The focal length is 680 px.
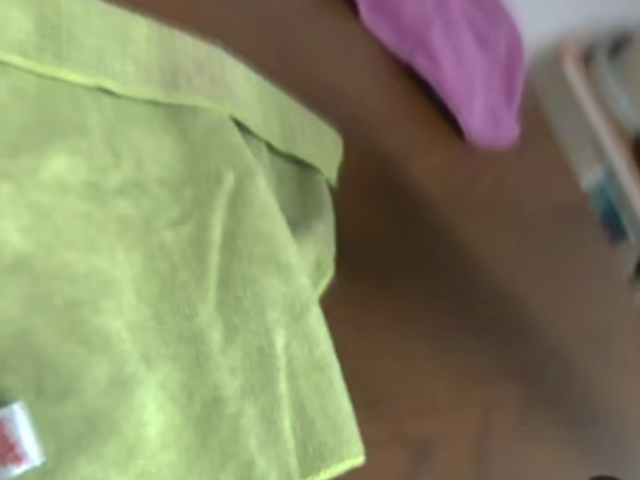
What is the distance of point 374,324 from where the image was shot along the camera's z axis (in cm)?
40.9

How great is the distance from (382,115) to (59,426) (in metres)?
0.390

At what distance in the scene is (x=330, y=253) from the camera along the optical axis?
0.364m

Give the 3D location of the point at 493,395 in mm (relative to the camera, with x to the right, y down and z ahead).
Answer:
(122, 111, 490)

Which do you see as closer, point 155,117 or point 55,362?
point 55,362

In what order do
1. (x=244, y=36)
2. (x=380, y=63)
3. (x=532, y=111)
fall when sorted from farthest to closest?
1. (x=532, y=111)
2. (x=380, y=63)
3. (x=244, y=36)

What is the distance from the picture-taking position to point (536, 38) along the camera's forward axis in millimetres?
1261

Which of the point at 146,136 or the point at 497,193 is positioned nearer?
the point at 146,136

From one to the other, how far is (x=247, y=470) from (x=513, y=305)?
0.383 metres

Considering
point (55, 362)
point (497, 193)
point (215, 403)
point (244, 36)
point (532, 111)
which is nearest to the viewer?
point (55, 362)

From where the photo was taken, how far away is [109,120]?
11.81 inches

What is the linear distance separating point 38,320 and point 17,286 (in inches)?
0.55

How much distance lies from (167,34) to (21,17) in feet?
0.264

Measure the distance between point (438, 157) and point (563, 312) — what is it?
0.688 feet

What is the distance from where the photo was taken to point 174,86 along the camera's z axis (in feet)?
1.081

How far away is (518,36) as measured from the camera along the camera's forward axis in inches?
29.89

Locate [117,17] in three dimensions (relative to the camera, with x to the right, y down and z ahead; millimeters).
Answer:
(-96, -105, 317)

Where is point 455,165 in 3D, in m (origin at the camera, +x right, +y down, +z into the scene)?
(0.119, -0.065, 0.620)

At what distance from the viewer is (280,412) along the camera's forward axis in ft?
0.903

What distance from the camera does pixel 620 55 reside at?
1358mm

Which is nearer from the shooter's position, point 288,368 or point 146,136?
point 288,368

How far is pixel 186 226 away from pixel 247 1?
0.222 meters

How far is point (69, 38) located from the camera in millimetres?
294
